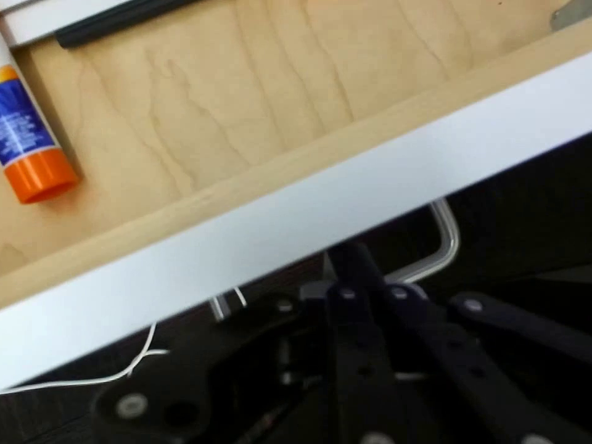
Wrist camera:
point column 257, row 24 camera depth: 0.219m
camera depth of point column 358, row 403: 0.078m
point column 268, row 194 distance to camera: 0.122m
